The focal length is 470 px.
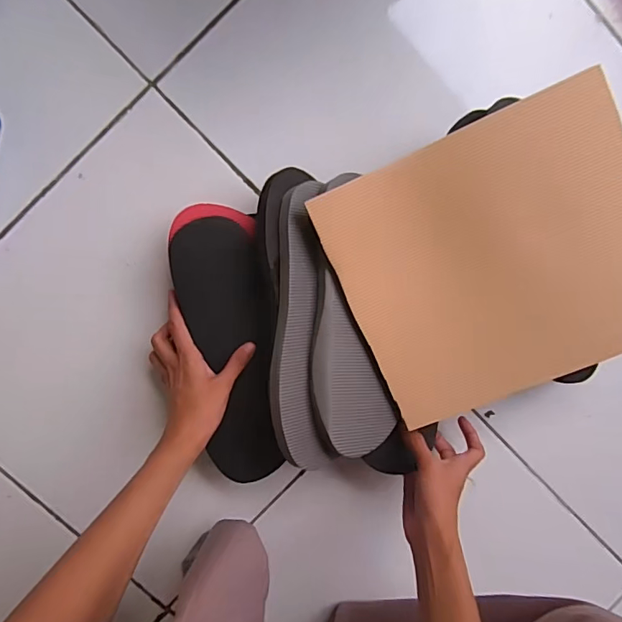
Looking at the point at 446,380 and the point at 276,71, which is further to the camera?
the point at 276,71

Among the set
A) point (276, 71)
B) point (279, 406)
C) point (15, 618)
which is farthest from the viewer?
point (276, 71)

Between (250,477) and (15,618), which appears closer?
(15,618)

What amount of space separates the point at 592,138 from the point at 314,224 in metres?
0.239

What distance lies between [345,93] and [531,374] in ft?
1.130

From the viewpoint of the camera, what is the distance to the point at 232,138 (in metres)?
0.503

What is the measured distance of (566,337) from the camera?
1.402ft

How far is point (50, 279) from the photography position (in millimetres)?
485

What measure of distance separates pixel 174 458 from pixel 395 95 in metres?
0.422

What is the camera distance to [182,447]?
0.388 metres

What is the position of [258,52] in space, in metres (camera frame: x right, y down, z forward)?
(-0.054, -0.266, 0.489)

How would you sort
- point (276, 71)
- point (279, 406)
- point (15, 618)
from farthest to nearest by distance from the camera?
point (276, 71) → point (279, 406) → point (15, 618)

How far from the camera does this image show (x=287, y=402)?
413 mm

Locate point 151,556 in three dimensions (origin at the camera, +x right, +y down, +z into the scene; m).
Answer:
(-0.159, 0.245, 0.473)

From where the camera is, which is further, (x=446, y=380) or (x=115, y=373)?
(x=115, y=373)

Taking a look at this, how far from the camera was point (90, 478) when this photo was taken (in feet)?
1.654

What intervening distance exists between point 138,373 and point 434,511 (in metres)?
0.328

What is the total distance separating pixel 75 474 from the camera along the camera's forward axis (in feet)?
1.653

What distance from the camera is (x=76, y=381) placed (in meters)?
0.499

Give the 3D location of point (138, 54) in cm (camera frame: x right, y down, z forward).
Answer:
(-17.1, -25.5, 47.2)

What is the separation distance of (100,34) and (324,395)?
1.353ft

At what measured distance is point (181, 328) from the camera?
0.454 metres

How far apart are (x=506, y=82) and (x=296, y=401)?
1.440 ft
